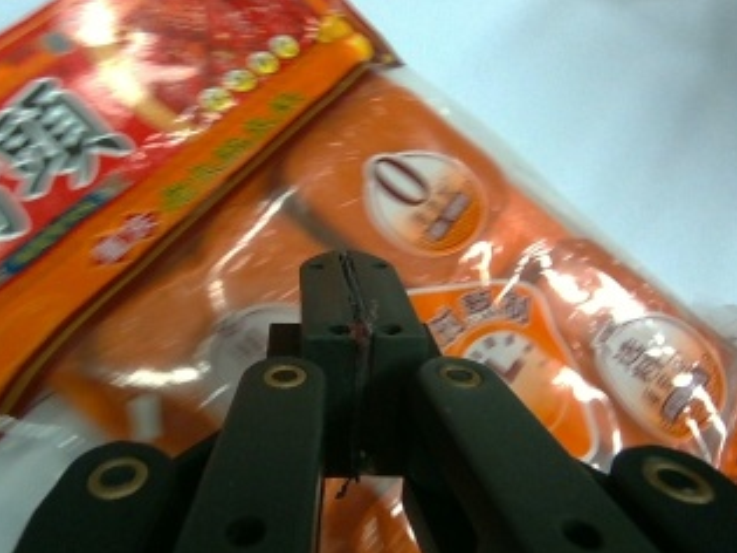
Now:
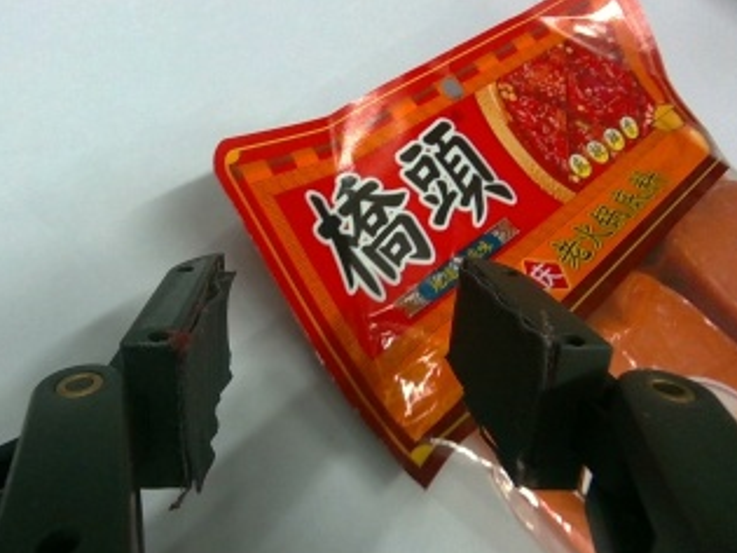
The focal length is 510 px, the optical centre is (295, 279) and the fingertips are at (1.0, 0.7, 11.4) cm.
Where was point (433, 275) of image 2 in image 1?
[22, 247]
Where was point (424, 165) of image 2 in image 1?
[20, 132]
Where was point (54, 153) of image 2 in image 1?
out of view
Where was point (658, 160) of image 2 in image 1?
[307, 77]
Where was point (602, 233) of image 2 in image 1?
[220, 167]
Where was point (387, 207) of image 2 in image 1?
out of view
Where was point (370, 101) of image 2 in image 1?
out of view
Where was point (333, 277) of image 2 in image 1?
out of view
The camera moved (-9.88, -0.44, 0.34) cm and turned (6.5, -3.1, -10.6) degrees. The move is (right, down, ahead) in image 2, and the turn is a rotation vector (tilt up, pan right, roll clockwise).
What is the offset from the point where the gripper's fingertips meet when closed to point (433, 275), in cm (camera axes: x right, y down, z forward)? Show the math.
Match in image 1: (22, 247)
Lens distortion: small
With the camera's turn undone = (22, 247) rotated by (-6.5, 3.1, 10.6) degrees = (63, 259)
Parallax in x = 63 − 433 = -370 px
Pixels from centre = 63 − 295 = -232 px
Depth = (focal length × move right − pixels from centre × move ahead) ÷ parallax = (510 × (-9.88) − (-232) × 0.34) ÷ (-370) = (-5038.8 − (-78.88)) ÷ (-370) = -4959.92 ÷ (-370) = 13.4 cm
Right of the camera = (x − centre x) × depth ÷ focal length = (433 − 295) × 13.4 ÷ 510 = 3.6 cm
Down from the camera = (y − centre y) × depth ÷ focal length = (275 − 279) × 13.4 ÷ 510 = -0.1 cm
From the fingertips = (right, down, depth) − fingertips = (3.6, -0.1, 13.4) − (1.0, 0.7, 11.4) = (2.6, -0.8, 2.0) cm
Is that point where the fingertips would close? no
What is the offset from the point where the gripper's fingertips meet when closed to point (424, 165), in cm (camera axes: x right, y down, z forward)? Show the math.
Match in image 1: (20, 132)
Lens distortion: small
With the camera's turn undone = (20, 132) rotated by (-6.5, 3.1, 10.6) degrees = (87, 153)
Parallax in x = 87 − 424 = -337 px
Pixels from centre = 87 − 295 = -208 px
Depth = (focal length × move right − pixels from centre × move ahead) ÷ parallax = (510 × (-9.88) − (-208) × 0.34) ÷ (-337) = (-5038.8 − (-70.72)) ÷ (-337) = -4968.08 ÷ (-337) = 14.7 cm
Right of the camera = (x − centre x) × depth ÷ focal length = (424 − 295) × 14.7 ÷ 510 = 3.7 cm
Down from the camera = (y − centre y) × depth ÷ focal length = (165 − 279) × 14.7 ÷ 510 = -3.3 cm
From the fingertips = (right, down, depth) − fingertips = (3.7, -3.3, 14.7) − (1.0, 0.7, 11.4) = (2.7, -4.0, 3.3) cm
Is that point where the fingertips would close? no
